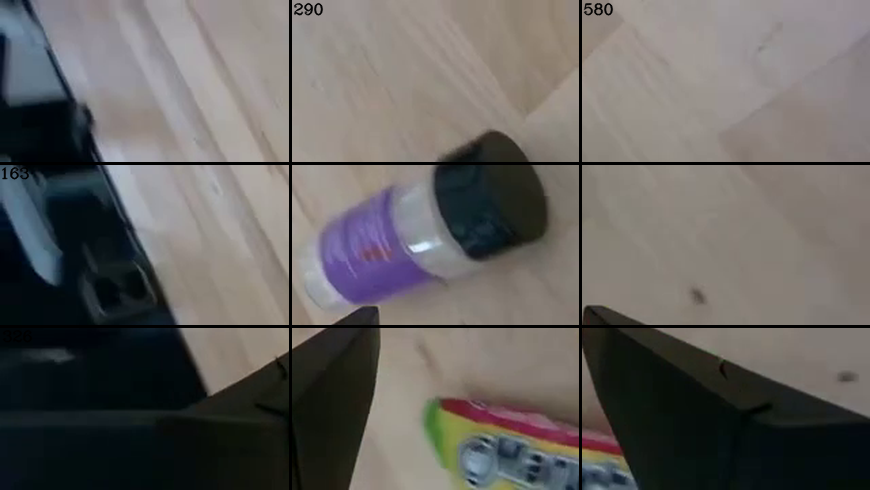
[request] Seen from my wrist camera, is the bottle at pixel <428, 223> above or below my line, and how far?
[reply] 0.8 centimetres up
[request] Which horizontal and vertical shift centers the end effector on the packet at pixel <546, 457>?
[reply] 3.1 centimetres right / 7.8 centimetres down
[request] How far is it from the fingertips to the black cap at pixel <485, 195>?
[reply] 5.2 centimetres
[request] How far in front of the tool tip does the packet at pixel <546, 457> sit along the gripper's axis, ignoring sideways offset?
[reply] 3.4 centimetres
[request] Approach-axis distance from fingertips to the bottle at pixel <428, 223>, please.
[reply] 5.6 centimetres
